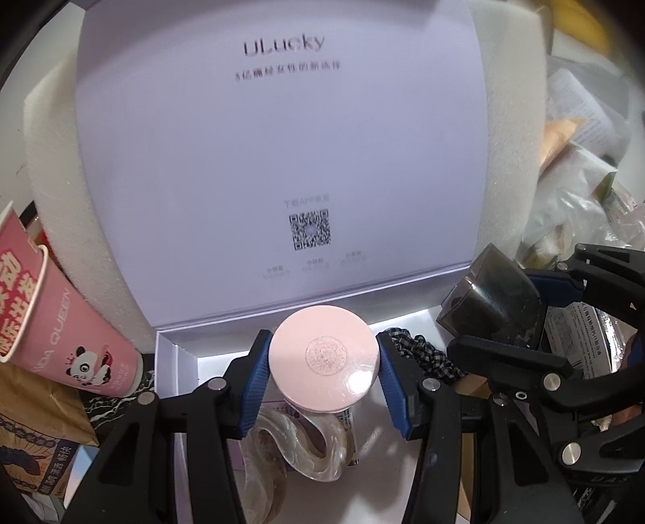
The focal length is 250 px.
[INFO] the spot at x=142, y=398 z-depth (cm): 6.2
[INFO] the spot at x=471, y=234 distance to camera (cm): 14.2
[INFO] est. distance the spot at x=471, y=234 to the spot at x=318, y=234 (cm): 10.4
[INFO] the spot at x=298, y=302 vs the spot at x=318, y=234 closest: spot at x=318, y=234
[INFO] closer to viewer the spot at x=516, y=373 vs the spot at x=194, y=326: spot at x=516, y=373
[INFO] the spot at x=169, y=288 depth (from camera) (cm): 12.0
